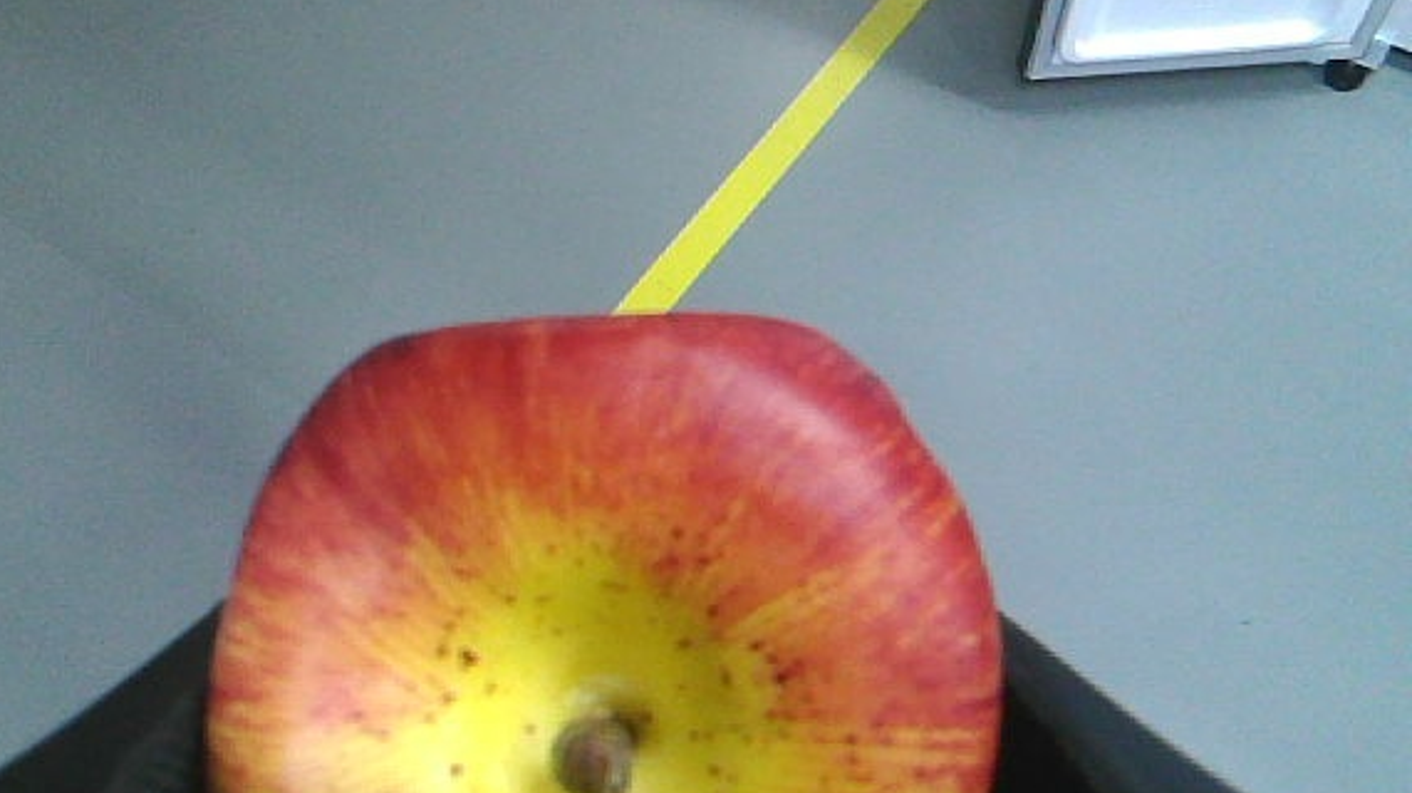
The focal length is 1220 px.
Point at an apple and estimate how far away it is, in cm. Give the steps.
Pixel: (605, 700)
Endpoints: (214, 667), (999, 667)
Apparent size = 999 - 214 = 785 px
Real size ≈ 6.5 cm
Depth = focal length * real size / apparent size = 1220 * 6.5 / 785 = 10.1 cm
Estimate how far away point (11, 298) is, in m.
1.491
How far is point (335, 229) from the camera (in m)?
1.497
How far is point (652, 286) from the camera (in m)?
1.404
